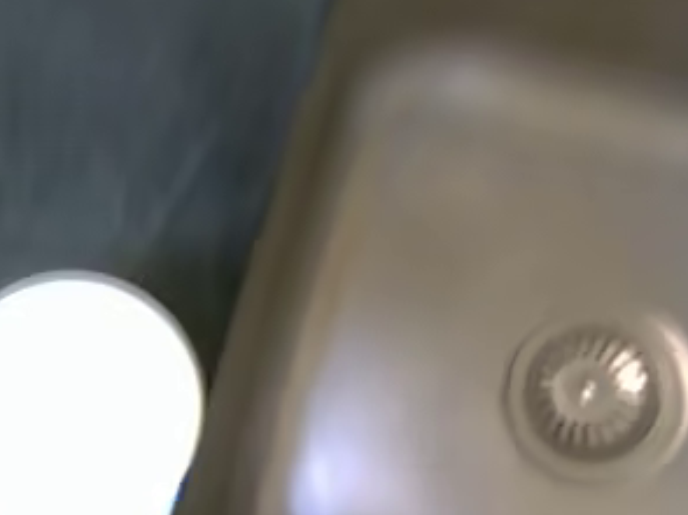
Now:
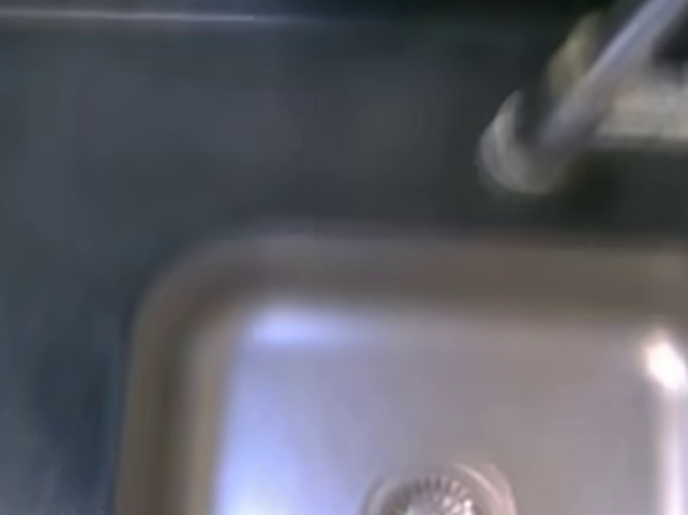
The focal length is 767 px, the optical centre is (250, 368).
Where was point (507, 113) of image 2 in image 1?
out of view
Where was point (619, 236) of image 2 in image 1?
out of view
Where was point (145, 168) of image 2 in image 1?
out of view
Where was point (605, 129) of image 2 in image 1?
out of view
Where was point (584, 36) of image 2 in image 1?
out of view
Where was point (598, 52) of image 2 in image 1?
out of view
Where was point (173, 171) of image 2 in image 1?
out of view
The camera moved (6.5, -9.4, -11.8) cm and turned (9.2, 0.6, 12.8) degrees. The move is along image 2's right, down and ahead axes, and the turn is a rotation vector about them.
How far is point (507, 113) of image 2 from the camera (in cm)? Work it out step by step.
In image 1: out of view, so can't triangulate
Depth: about 42.8 cm
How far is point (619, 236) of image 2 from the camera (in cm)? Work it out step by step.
In image 1: out of view, so can't triangulate
Depth: about 42.3 cm
